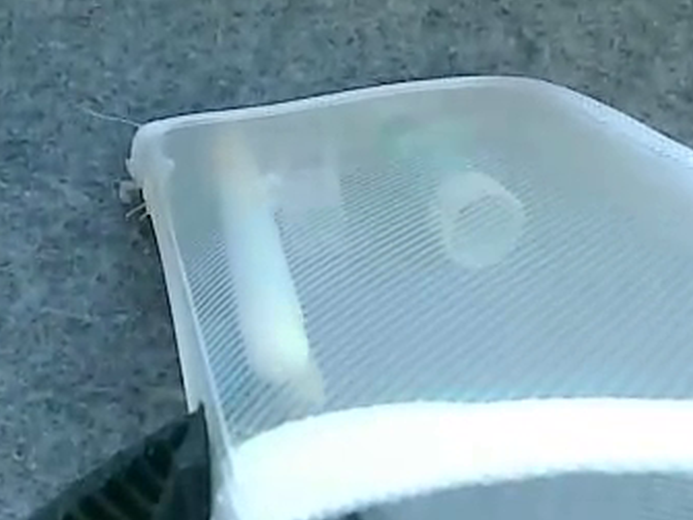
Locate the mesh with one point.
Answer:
(510, 285)

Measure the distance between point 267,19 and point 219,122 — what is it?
0.041 metres

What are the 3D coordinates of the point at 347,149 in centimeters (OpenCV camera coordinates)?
(0.0, -3.2, 27.1)

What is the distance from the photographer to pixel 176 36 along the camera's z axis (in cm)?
29.8

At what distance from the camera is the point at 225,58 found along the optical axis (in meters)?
0.299

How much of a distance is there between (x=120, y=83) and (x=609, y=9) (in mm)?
161

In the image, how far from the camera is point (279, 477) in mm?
101

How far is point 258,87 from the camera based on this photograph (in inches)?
11.75

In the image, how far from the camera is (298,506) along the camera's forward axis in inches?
3.85

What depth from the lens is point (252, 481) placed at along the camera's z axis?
4.05 inches

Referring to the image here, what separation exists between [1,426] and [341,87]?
149mm

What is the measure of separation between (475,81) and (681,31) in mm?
73

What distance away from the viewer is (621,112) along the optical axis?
31.5 centimetres

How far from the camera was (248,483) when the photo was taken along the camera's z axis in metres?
0.103

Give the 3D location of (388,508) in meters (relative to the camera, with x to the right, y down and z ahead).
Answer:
(0.005, 0.026, 0.099)
